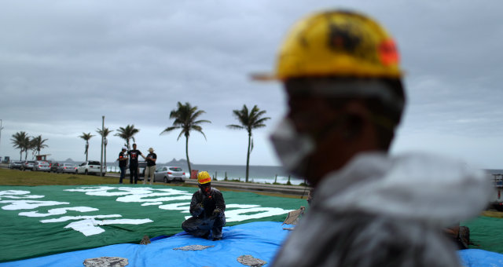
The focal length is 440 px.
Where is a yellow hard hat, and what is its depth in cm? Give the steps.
Position in the image: (337, 48)
Opposite edges: (254, 76), (395, 46)
Span in pixels = √((395 - 254)² + (76 - 46)²) = 144 px
True span ≈ 27.5 cm
Distance = focal length · true span / span in pixels = 440 · 27.5 / 144 = 84.0 cm
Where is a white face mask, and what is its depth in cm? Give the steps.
Position in the image: (291, 147)
Opposite edges: (280, 122), (304, 177)
Span in pixels = √((304 - 280)² + (177 - 122)²) = 60 px
True span ≈ 11.7 cm
Distance = focal length · true span / span in pixels = 440 · 11.7 / 60 = 85.8 cm
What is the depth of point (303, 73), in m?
0.842
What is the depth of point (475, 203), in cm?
80.3
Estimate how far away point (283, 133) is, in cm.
86.7
